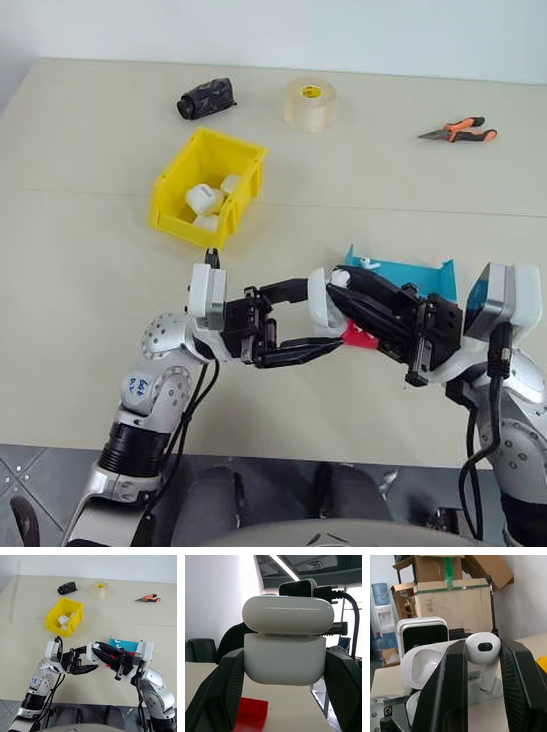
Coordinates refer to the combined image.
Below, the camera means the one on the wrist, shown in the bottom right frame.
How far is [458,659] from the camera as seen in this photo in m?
0.074

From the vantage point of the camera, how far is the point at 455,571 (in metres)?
1.106

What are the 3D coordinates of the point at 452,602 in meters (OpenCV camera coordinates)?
(-0.032, -0.223, 1.096)

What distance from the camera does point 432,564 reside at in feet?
3.515

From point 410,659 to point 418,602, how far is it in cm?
96.4

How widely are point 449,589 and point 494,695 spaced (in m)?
1.018

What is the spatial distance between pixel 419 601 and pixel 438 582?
5.52 inches

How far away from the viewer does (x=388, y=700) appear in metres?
0.204

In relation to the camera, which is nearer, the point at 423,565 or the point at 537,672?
the point at 537,672

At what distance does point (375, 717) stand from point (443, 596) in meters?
0.916

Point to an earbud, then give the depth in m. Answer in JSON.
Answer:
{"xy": [483, 650], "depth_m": 0.094}

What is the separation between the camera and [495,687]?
4.24 inches

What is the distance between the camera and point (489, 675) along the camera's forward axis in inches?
4.15

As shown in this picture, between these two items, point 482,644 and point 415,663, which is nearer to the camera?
point 482,644

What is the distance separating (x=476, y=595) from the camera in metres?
1.131

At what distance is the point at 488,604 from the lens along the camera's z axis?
1.161m

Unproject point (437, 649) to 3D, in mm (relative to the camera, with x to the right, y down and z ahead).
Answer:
(-15, 4, 145)
